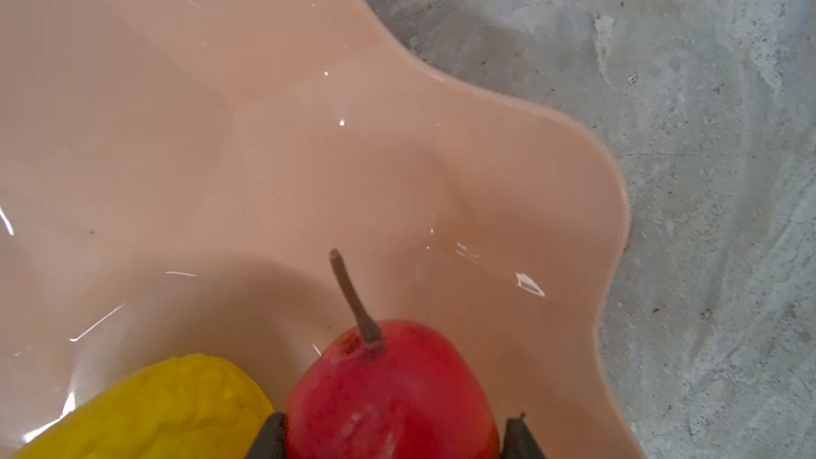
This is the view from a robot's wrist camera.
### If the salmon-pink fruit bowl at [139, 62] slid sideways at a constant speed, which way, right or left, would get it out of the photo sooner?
Left

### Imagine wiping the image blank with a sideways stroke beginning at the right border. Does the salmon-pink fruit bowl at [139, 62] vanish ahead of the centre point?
No

